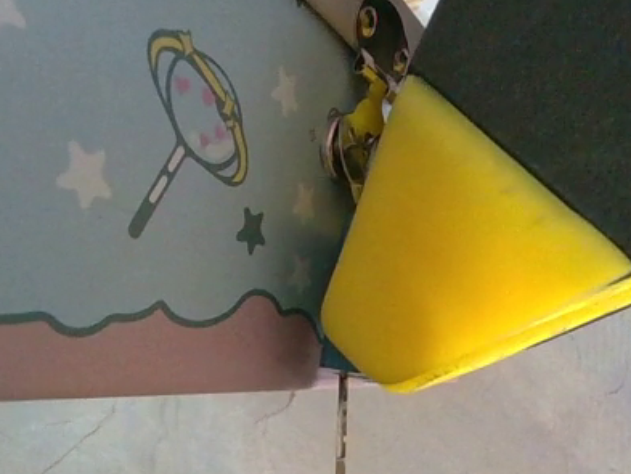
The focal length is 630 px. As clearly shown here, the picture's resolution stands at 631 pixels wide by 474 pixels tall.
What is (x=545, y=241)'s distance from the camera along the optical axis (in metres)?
0.072

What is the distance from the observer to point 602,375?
1.298 ft

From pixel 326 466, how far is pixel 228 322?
0.546 ft

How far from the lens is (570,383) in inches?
14.53

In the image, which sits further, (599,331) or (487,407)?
(599,331)

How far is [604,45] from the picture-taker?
2.93 inches

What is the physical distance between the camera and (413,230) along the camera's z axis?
0.263ft

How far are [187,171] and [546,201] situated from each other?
0.045m

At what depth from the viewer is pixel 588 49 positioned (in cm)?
7.5

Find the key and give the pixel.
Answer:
(341,441)

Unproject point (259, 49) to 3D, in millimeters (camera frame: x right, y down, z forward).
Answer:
(-8, -27, 94)

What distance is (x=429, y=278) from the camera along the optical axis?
0.262 feet

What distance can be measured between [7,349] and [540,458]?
0.298 metres

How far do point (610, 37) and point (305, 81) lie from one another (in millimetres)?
45

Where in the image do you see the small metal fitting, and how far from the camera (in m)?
(349, 145), 0.110 m

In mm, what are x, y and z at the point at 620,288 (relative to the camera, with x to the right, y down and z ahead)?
(38, 6, 76)

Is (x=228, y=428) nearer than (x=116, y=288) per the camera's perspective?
No

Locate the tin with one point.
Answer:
(23, 151)

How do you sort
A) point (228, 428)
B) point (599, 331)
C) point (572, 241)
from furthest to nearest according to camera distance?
point (599, 331) → point (228, 428) → point (572, 241)

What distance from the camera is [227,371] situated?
0.285ft
